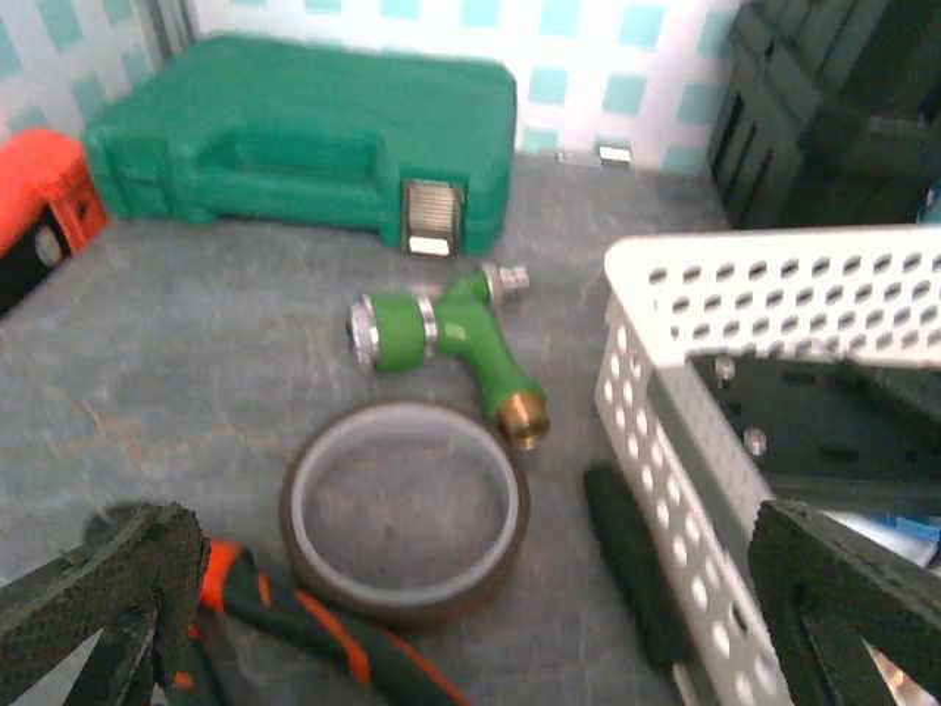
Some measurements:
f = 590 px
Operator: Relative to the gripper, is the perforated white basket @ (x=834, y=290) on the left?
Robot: No.
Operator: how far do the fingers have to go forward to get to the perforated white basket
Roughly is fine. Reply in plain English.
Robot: Looking down the gripper's axis, the fingertips are behind the perforated white basket by 0.18 meters.
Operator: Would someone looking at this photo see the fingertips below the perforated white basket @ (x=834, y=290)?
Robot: Yes.
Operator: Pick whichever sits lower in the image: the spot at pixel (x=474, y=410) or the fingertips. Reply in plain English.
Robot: In the image, the fingertips appear lower than the spot at pixel (x=474, y=410).
